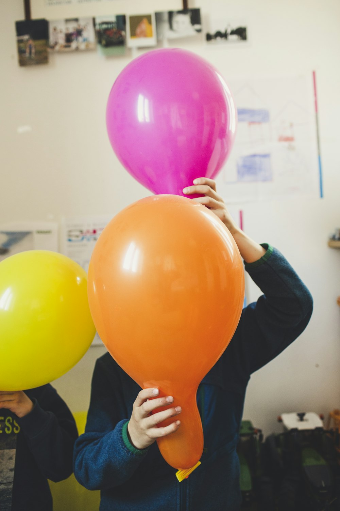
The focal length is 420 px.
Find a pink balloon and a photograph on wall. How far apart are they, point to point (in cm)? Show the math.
Pink balloon: at (171, 119), depth ~ 58.7 cm
Photograph on wall: at (32, 42), depth ~ 124.5 cm
Difference in the image plane ~ 60.0 cm
Depth difference = 124.5 - 58.7 = 65.8 cm
Total distance = sqrt(difference in the image plane**2 + depth difference**2) = sqrt(60.0**2 + 65.8**2) = 89.0 cm
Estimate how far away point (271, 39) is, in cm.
125.8
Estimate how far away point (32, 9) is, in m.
1.254
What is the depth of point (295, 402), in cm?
126.1
